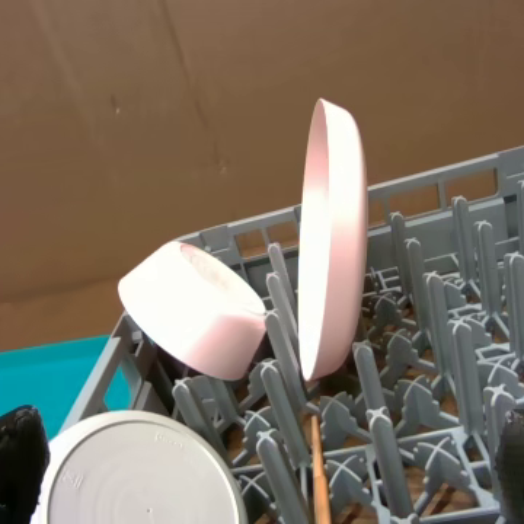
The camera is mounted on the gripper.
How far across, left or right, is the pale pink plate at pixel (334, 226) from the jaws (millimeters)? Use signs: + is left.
-31
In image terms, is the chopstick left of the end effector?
nope
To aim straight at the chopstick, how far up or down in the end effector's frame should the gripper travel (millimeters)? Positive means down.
152
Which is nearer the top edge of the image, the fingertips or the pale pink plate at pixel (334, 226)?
the pale pink plate at pixel (334, 226)
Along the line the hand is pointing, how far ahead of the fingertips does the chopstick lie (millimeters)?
118
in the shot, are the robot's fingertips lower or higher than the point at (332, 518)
higher
